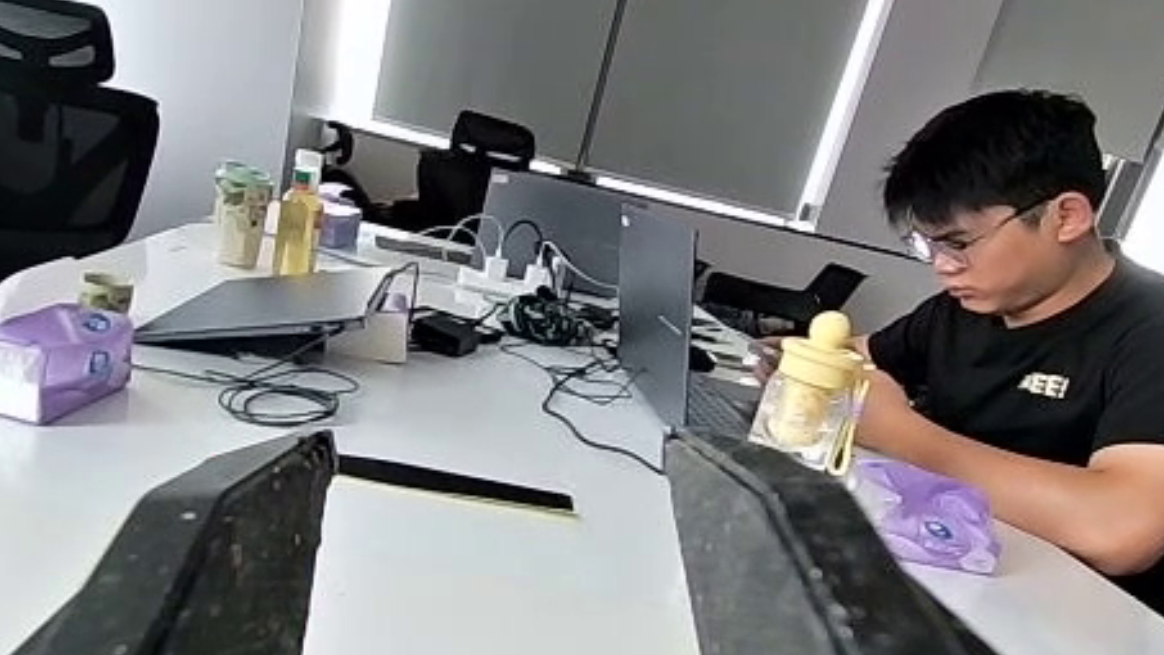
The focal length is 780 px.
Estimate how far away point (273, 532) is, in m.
0.081
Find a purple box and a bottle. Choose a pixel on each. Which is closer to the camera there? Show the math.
Purple box: at (55, 360), depth ≈ 55.9 cm
Bottle: at (820, 381), depth ≈ 70.0 cm
Comparison: 55.9 < 70.0
Closer to the camera: purple box
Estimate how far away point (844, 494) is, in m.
0.072
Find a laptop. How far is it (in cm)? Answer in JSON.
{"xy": [723, 412], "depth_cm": 96.6}
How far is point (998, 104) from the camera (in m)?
0.916
